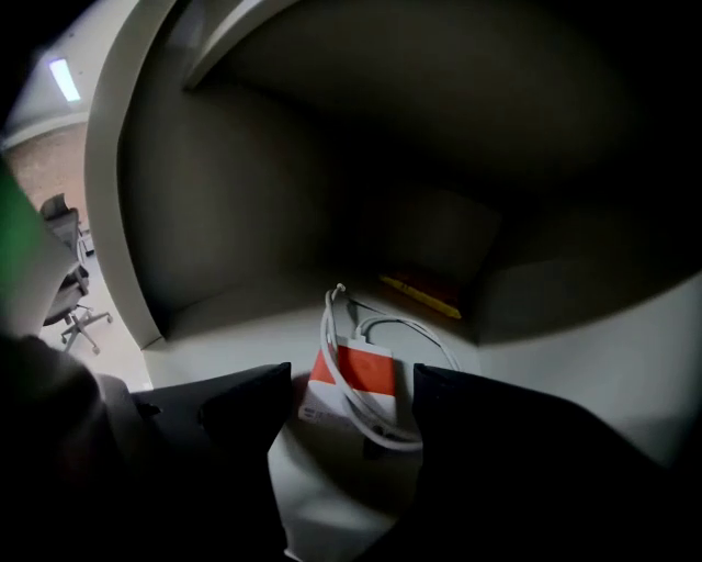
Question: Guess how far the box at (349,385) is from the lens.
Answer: about 7.5 centimeters

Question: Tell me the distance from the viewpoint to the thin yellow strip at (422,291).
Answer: about 24.1 centimeters

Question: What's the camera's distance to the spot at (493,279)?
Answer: about 21.6 centimeters

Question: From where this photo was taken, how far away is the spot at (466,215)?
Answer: about 26.3 centimeters

